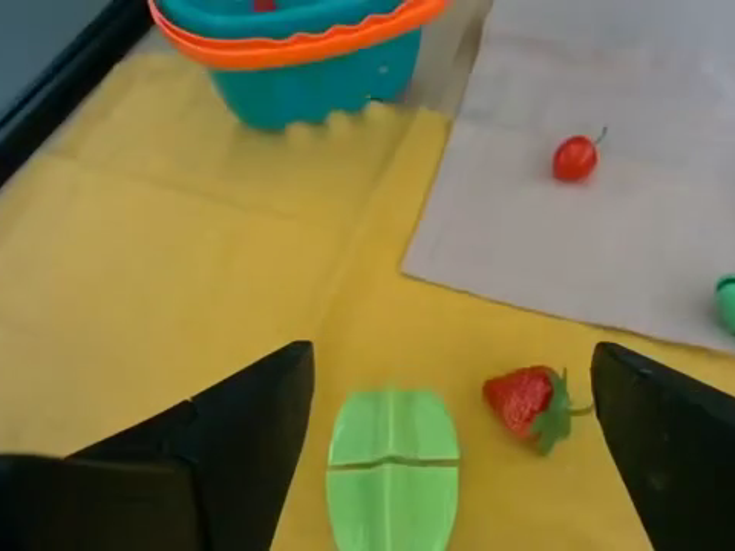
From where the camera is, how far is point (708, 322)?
23.5 cm

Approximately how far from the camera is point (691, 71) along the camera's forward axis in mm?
332

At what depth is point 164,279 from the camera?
0.880 feet

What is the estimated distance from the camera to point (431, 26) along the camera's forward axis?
378mm

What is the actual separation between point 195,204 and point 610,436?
26.2cm

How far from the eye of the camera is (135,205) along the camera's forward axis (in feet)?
0.979

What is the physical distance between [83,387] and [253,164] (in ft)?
0.505

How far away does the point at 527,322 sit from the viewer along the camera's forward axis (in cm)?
24.2

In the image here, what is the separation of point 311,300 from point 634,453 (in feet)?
0.620

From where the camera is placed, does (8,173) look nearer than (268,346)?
No

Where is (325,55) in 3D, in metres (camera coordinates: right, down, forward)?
(-0.021, -0.110, 0.250)

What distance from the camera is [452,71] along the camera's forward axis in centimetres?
35.0

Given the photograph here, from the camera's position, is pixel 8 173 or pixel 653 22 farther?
pixel 653 22

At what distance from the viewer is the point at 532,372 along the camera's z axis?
20.4 cm

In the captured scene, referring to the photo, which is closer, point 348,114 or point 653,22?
point 348,114

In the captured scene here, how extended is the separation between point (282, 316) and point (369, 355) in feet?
0.163

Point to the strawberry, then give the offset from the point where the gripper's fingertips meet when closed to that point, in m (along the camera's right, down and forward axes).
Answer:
[527,401], offset (0.048, 0.032, 0.090)

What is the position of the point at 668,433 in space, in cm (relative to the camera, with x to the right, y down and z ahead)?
(4.7, 2.5, 7.4)
